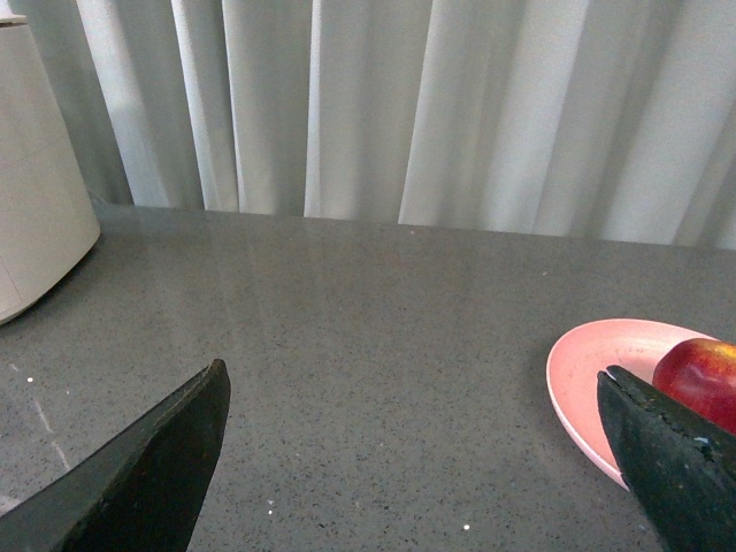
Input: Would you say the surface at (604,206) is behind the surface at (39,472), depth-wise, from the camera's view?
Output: Yes.
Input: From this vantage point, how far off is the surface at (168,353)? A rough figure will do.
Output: 47 centimeters.
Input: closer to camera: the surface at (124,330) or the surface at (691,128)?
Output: The surface at (124,330).
